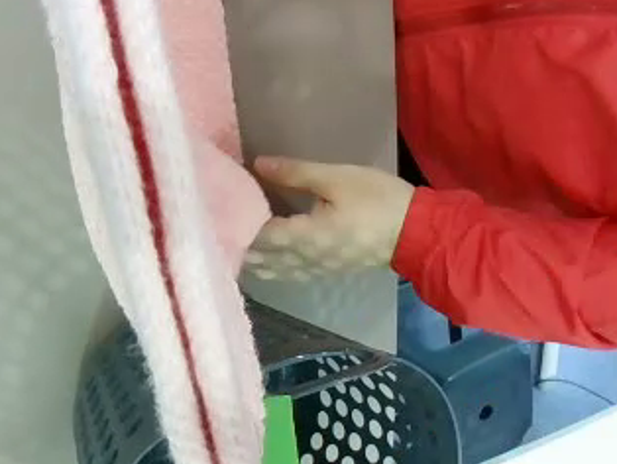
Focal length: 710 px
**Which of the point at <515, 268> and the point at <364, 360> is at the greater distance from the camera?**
point at <515, 268>

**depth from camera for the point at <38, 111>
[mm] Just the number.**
459

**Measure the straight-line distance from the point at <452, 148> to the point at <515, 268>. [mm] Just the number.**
171

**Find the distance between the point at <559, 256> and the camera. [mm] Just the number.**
438

